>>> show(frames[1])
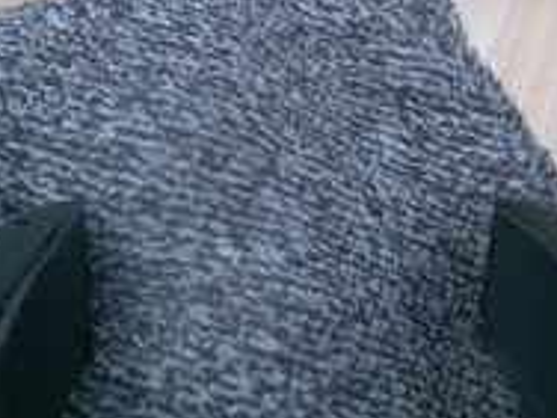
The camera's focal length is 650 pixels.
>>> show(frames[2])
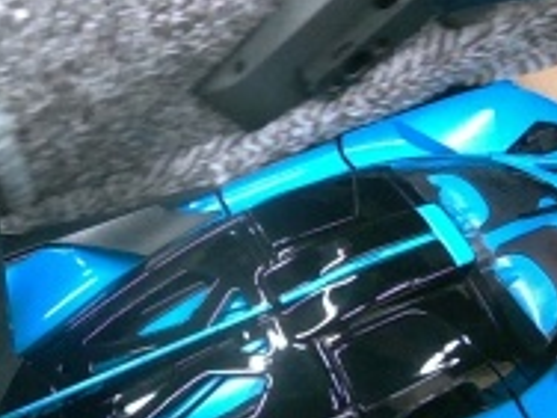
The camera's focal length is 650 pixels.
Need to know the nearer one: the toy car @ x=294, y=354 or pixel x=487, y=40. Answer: The toy car @ x=294, y=354
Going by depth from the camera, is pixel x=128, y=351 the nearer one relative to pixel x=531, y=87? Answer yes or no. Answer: Yes
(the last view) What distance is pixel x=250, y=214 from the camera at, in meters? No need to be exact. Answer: 0.11 meters
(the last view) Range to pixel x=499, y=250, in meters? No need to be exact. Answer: 0.11 meters
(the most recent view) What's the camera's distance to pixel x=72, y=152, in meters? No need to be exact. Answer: 0.10 meters
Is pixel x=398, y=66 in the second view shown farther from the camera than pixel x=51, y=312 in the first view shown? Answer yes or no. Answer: Yes
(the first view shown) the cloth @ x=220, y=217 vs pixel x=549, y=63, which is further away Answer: Pixel x=549, y=63
